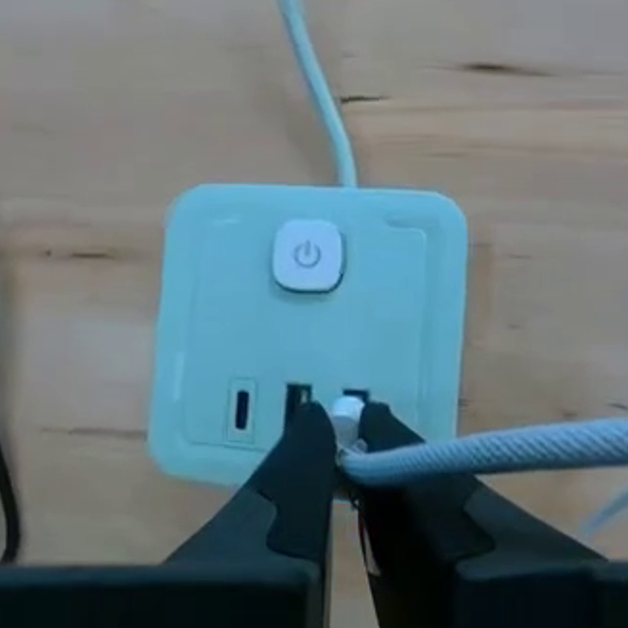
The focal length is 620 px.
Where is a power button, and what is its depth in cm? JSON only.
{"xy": [307, 261], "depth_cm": 13.3}
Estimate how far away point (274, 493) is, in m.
0.072
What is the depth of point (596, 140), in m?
0.207
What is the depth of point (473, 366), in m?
0.210
